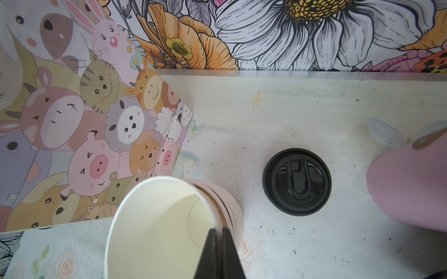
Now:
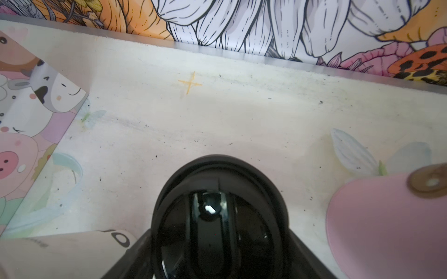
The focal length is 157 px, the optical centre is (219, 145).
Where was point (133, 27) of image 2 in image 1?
[210, 65]
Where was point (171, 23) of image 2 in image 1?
[239, 59]
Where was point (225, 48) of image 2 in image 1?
[277, 69]
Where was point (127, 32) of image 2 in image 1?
[205, 68]
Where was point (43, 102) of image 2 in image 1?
[180, 122]
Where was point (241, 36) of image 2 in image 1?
[290, 61]
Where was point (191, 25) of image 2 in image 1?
[254, 59]
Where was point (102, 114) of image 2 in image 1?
[203, 125]
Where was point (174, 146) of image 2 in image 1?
[254, 140]
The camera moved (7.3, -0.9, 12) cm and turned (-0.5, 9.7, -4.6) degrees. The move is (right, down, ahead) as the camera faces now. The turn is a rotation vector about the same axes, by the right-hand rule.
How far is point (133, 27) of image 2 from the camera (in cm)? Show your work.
Same point in image 1: (210, 65)
Lens distortion: small, but non-square pixels can throw off triangulation
Estimated depth: about 26.3 cm
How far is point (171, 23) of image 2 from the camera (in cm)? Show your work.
Same point in image 1: (239, 59)
Lens distortion: small, but non-square pixels can throw off triangulation
Estimated depth: about 24.0 cm
